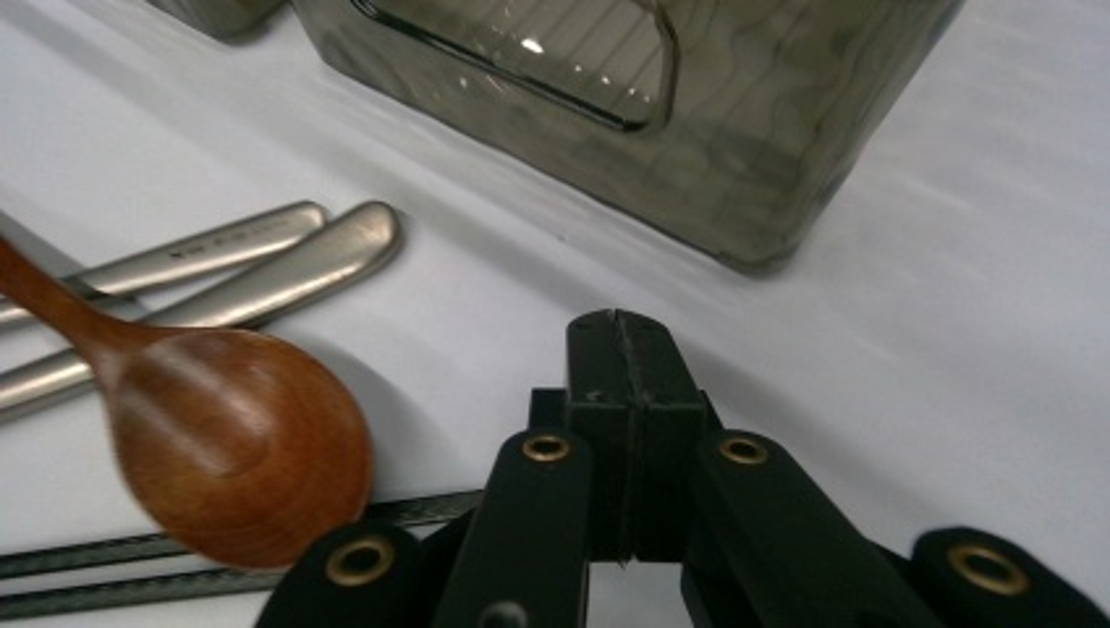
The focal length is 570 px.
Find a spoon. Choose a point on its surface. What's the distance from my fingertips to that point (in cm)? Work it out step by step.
Where the fingertips would meet: pixel (598, 358), depth ≈ 11.2 cm
Spoon: pixel (223, 443), depth ≈ 11.1 cm
Ahead = object depth - fingertip depth = 11.1 - 11.2 = -0.1 cm
Right of the fingertips ≈ -7.3 cm
Down from the fingertips ≈ 1.7 cm
Distance = √(ahead² + right² + down²) = √((-0.1)² + (-7.3)² + 1.7²) = 7.5 cm
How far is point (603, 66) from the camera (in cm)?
11.5
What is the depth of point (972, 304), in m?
0.128
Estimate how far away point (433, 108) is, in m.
0.153
